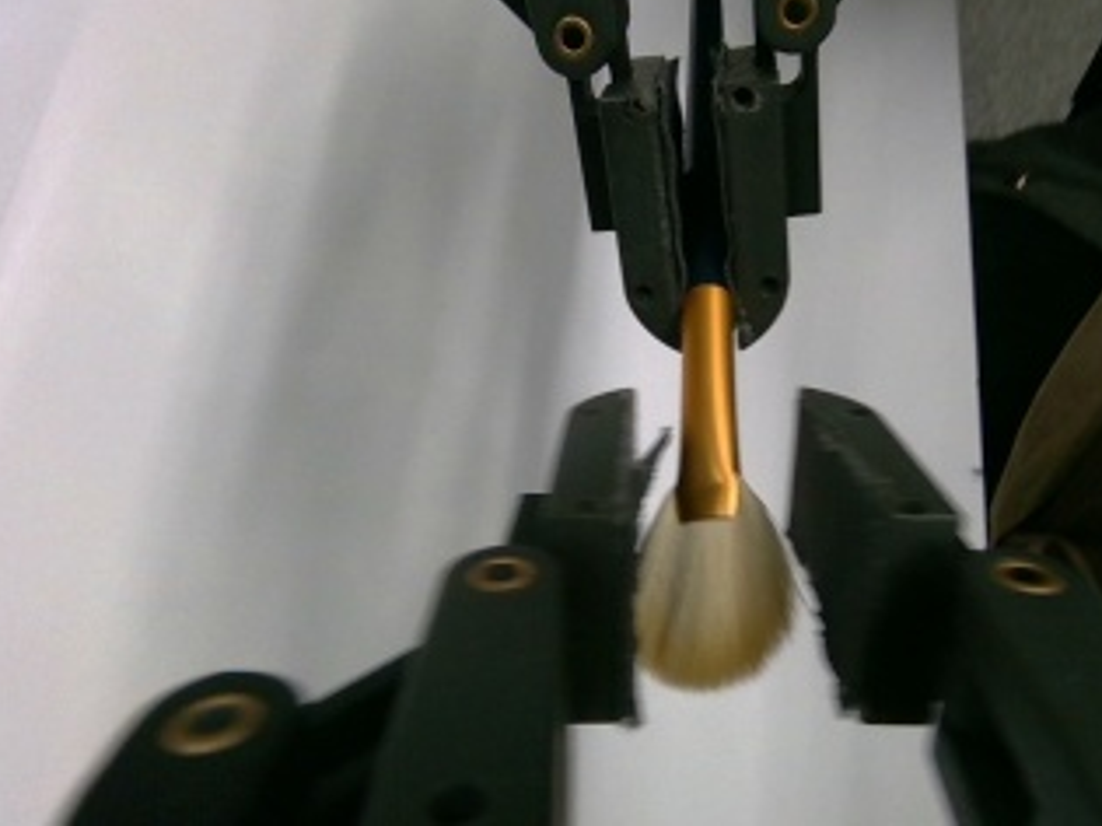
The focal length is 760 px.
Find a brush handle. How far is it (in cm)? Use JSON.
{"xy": [708, 411], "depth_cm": 8.9}
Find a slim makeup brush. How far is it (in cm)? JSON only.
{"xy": [715, 589], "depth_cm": 8.7}
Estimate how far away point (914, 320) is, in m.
0.221
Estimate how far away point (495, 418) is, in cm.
20.9
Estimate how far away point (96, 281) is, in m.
0.215
